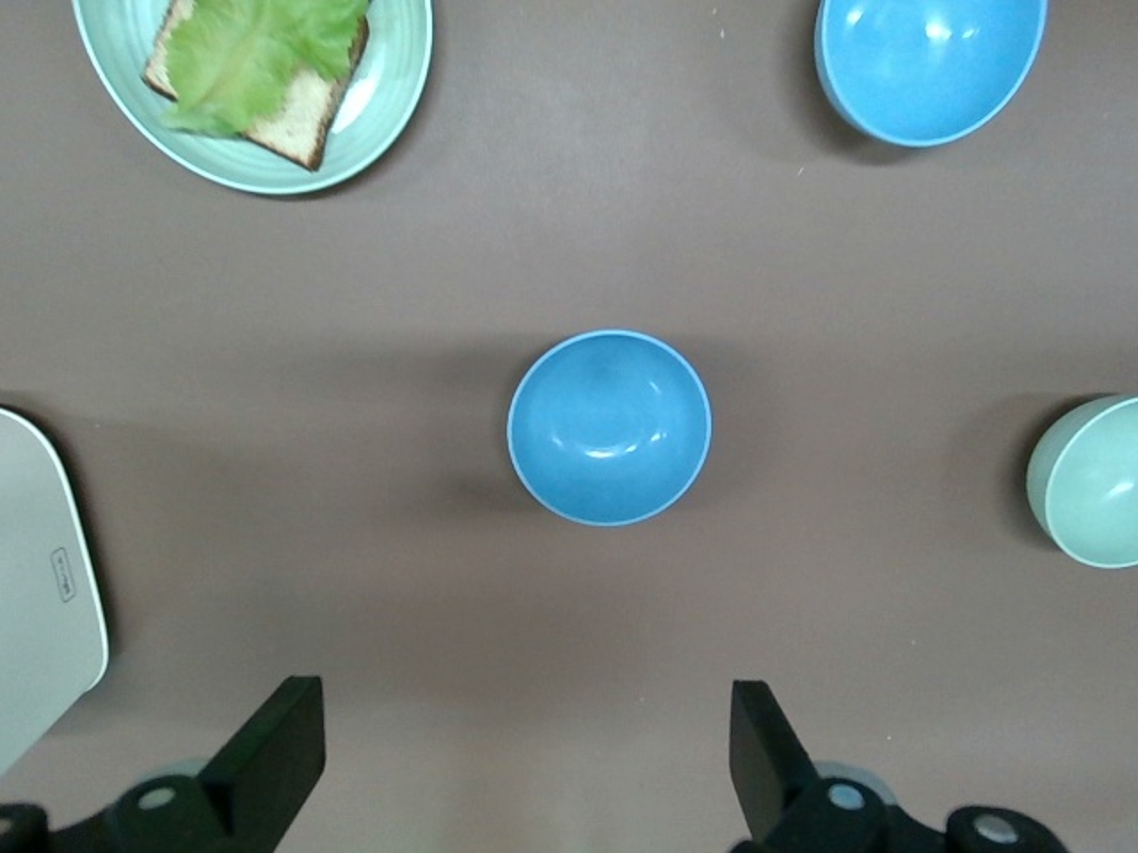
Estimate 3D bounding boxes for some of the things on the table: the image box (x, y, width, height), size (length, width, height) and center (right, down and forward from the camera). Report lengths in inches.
1. blue bowl: [507, 331, 204, 195], [5.3, 5.1, 1.6], [1.1, 0.0, 19.0] in

